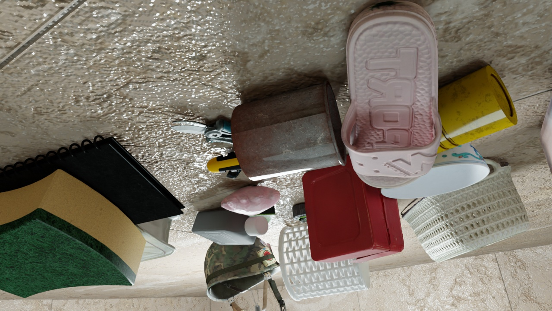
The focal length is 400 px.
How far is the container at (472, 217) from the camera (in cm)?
78.6
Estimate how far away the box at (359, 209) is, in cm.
63.8
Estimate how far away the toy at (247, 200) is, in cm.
70.9
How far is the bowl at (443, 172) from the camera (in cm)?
56.7
